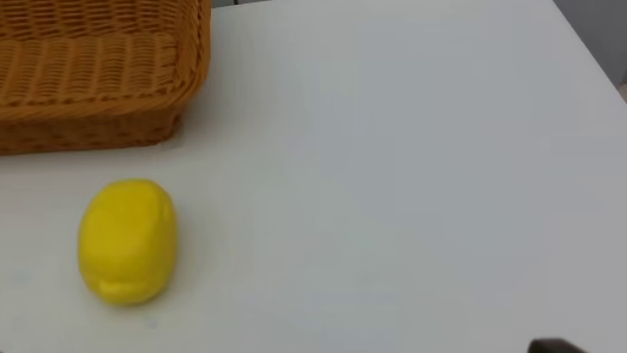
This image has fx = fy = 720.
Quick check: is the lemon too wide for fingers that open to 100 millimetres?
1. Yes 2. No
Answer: 2
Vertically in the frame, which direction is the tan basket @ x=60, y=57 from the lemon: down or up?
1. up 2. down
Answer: 1
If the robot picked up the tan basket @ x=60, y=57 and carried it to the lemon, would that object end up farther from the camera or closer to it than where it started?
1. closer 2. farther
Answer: 1
